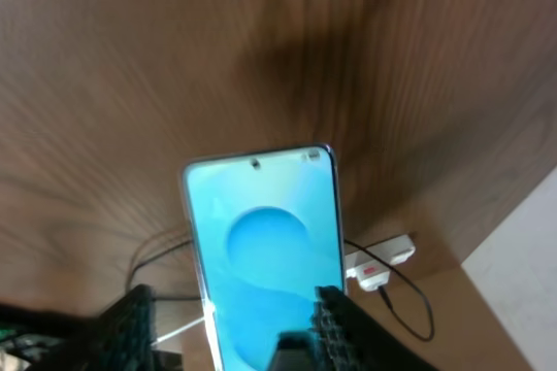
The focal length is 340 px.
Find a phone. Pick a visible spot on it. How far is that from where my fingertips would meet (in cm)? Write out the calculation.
Where the fingertips would meet: pixel (230, 304), depth ≈ 9.5 cm
Phone: pixel (262, 196), depth ≈ 15.3 cm
Forward = object depth − fingertip depth = 15.3 − 9.5 = 5.8 cm
Right of the fingertips ≈ 1.4 cm
Down from the fingertips ≈ -2.9 cm
Distance = √(forward² + right² + down²) = √(5.8² + 1.4² + (-2.9)²) = 6.6 cm
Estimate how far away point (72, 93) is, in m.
0.19
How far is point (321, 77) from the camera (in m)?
0.23
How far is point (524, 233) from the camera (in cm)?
60.0
